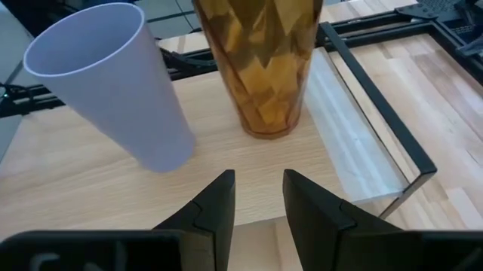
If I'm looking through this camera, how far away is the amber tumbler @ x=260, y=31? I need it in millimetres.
Roughly 147 millimetres from the viewpoint.
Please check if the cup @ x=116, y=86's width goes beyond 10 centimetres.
No
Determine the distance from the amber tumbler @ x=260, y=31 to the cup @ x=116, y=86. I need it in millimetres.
I'd say 94 millimetres.
